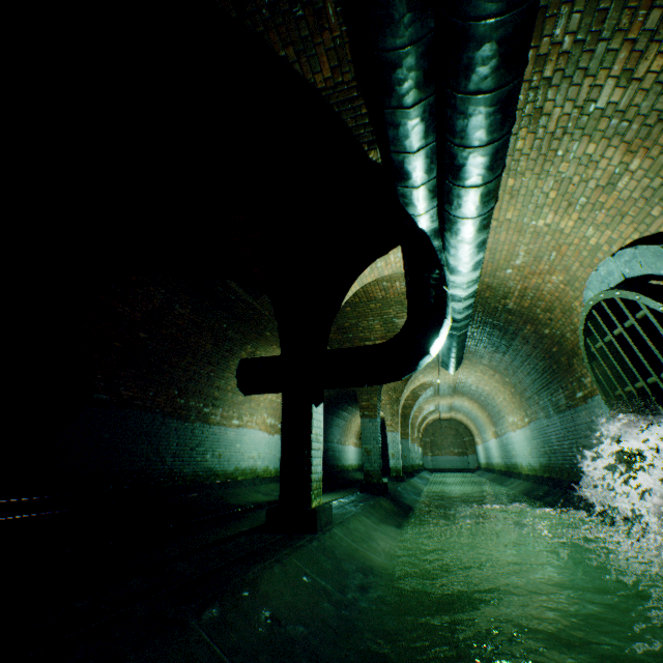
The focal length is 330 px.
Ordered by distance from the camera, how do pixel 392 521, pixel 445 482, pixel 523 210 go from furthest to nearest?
1. pixel 445 482
2. pixel 392 521
3. pixel 523 210

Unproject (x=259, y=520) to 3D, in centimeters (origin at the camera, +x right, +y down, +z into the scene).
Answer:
(-162, 427, 748)

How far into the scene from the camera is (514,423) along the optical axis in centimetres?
1345

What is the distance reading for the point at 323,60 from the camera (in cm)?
323

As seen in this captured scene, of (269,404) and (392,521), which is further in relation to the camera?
(269,404)

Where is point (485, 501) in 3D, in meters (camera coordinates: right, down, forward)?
(4.79, 5.31, 10.32)

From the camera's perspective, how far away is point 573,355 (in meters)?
7.02

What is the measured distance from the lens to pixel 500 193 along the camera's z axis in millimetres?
4836

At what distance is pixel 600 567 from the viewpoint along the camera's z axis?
3814mm

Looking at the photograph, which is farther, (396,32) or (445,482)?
(445,482)

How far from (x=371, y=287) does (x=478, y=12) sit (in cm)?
542

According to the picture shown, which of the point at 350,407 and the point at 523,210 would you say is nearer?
the point at 523,210

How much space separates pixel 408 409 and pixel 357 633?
16504mm

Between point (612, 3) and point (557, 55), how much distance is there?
467 mm

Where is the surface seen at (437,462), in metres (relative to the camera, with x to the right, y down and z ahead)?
(9.77, 12.06, 30.52)

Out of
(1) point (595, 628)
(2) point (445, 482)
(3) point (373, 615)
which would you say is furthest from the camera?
(2) point (445, 482)

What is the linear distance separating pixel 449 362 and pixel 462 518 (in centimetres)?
420

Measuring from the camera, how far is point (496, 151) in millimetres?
3117

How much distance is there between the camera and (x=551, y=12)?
2.88 meters

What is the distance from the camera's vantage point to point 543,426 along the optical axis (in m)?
9.91

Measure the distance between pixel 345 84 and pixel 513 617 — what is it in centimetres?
515

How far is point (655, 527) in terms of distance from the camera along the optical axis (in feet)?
14.6

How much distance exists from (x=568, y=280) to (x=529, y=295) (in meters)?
1.18
